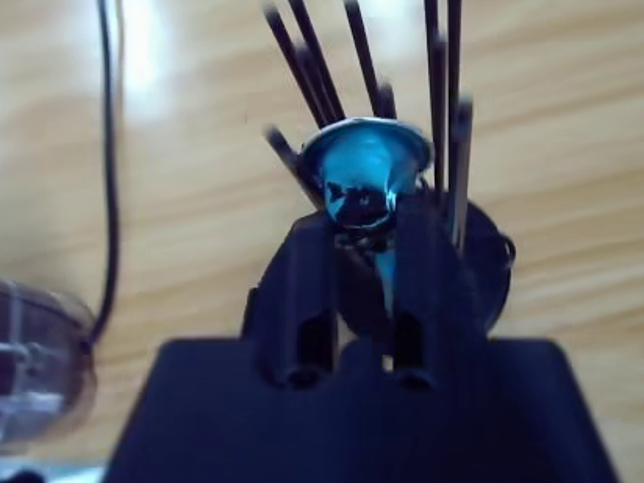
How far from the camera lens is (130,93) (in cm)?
37.6

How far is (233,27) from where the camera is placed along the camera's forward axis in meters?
0.376

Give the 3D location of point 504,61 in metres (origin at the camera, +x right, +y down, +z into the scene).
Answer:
(0.129, -0.127, 0.318)

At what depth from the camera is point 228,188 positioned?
0.335m

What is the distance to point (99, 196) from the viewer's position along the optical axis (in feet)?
1.162

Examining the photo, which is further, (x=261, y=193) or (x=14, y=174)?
(x=14, y=174)

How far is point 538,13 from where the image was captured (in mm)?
323

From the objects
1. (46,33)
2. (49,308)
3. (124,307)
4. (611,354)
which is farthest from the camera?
(46,33)

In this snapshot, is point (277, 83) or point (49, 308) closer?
point (49, 308)

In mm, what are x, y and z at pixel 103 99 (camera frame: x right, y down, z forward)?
(-171, -112, 379)

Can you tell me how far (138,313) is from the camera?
32.1 cm

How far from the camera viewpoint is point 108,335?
32.0cm

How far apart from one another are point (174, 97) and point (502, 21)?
25.3 cm

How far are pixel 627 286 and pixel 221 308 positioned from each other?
0.251 m

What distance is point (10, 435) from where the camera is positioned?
261mm

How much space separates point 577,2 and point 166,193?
0.327 metres

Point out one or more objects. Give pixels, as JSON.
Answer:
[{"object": "blue capsule", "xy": [363, 169]}, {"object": "black rod capsule stand", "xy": [441, 61]}]

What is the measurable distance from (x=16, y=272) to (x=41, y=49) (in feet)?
0.643
